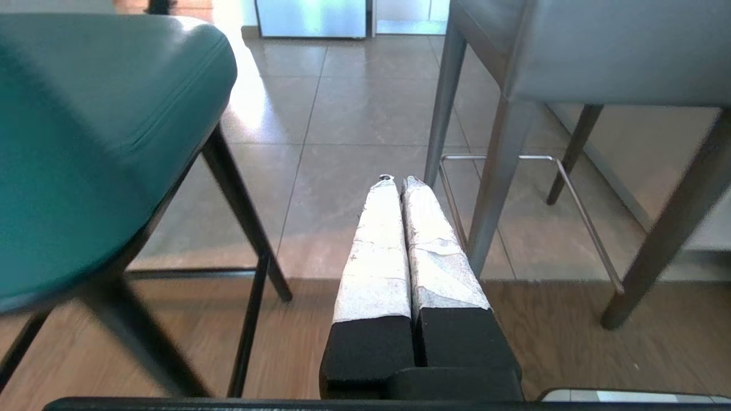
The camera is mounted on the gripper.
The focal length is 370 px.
Measured from the camera, pixel column 682, row 208 is 61.0 centimeters away.
Pixel column 280, row 293 is at a depth of 83.3 centimeters.
A string stretched from pixel column 147, row 70 to pixel column 229, row 65 would measure 12.9 centimeters.
When pixel column 277, row 384 and pixel column 229, row 65 are compared by camera distance, the farther is pixel column 277, row 384.
Pixel column 711, row 230 lies at a distance from pixel column 682, row 208 of about 41.2 centimeters.
Of pixel column 147, row 70 and pixel column 346, row 197, the more remote from the camera is pixel column 346, row 197.
The estimated depth of pixel column 711, row 230 from the camera is 88.2 centimeters.
